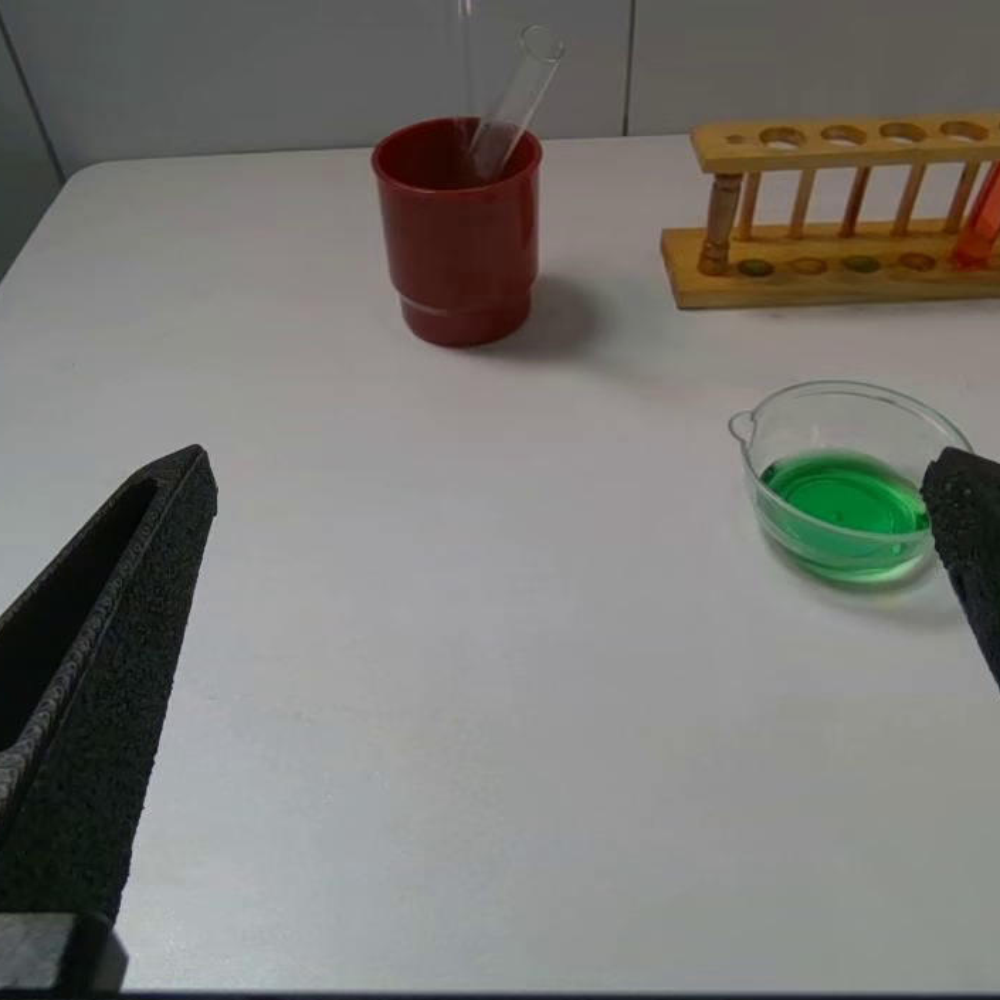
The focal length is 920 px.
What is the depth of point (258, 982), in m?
0.265
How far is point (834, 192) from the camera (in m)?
0.569
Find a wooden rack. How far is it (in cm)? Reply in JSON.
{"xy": [847, 260], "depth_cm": 50.3}
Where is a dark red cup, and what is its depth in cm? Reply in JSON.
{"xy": [456, 224], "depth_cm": 42.3}
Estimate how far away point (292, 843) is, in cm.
29.4
